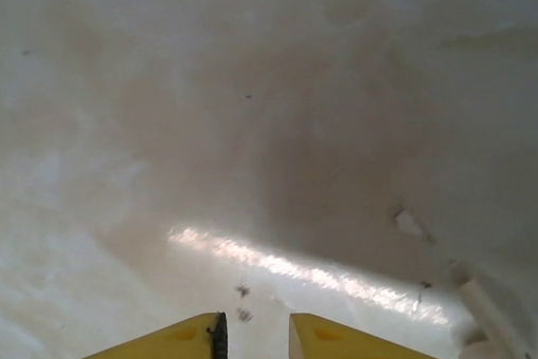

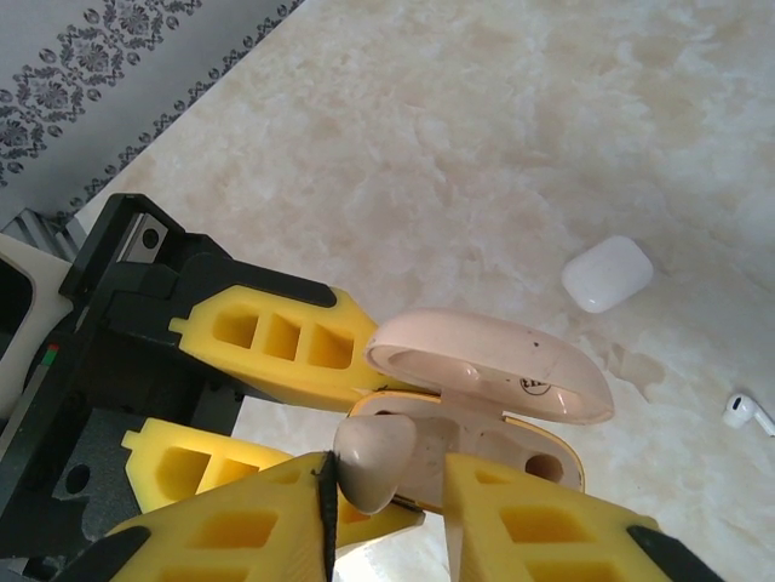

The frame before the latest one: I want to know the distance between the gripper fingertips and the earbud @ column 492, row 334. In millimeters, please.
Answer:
61mm
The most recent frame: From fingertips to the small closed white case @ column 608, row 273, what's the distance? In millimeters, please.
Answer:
301mm
